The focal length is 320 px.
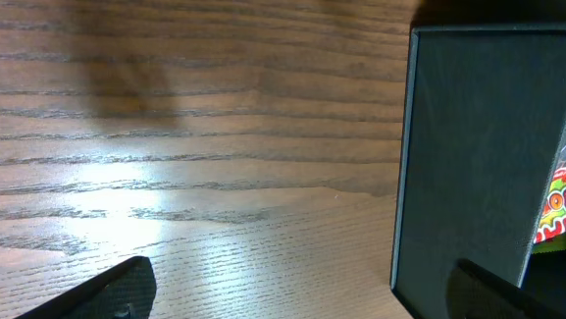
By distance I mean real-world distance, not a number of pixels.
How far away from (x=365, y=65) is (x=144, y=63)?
103 mm

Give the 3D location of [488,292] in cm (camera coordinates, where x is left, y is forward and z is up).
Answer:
(-4.8, 7.2, -3.2)

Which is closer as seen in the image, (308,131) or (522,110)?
(522,110)

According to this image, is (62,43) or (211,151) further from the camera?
(211,151)

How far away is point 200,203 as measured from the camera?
0.160m

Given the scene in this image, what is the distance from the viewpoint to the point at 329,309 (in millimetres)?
218

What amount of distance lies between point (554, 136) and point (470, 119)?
35mm

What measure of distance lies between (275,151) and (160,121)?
0.055 metres

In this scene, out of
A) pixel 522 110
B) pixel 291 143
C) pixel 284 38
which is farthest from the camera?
pixel 291 143

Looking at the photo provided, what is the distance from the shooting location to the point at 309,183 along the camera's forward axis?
176 mm

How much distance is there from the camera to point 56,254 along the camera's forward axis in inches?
5.77

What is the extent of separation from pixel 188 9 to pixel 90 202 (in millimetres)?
93

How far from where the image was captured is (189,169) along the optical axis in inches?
5.97

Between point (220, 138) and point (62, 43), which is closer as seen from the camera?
point (62, 43)

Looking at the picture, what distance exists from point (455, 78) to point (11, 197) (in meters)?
0.197

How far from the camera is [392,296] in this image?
23.6 cm

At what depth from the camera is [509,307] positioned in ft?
0.212

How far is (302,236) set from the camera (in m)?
0.188

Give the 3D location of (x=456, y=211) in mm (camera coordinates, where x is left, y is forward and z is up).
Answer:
(-87, 155, -26)

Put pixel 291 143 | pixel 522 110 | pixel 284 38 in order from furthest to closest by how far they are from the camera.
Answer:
1. pixel 291 143
2. pixel 284 38
3. pixel 522 110

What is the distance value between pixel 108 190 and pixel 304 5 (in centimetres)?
12.0

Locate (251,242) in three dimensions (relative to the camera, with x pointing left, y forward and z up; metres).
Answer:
(0.017, 0.178, -0.046)

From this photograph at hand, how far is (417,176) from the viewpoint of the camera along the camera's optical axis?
17.9cm
